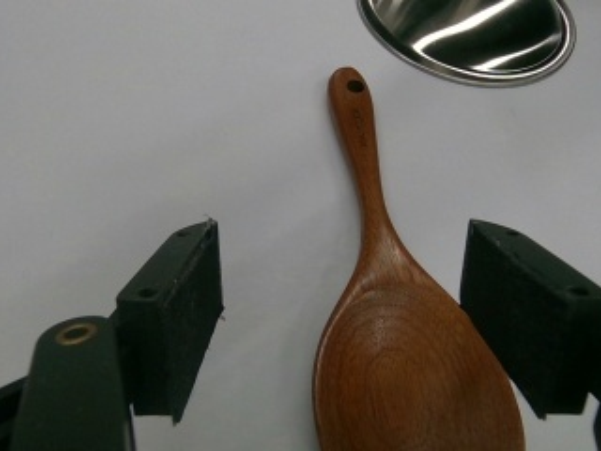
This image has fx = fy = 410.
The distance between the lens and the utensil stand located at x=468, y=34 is twenty-six centimetres.
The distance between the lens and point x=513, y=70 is twenty-five centimetres.
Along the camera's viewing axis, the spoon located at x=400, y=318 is sixteen centimetres out.
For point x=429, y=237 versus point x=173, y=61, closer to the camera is point x=429, y=237.
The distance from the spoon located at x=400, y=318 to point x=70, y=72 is twenty-two centimetres.
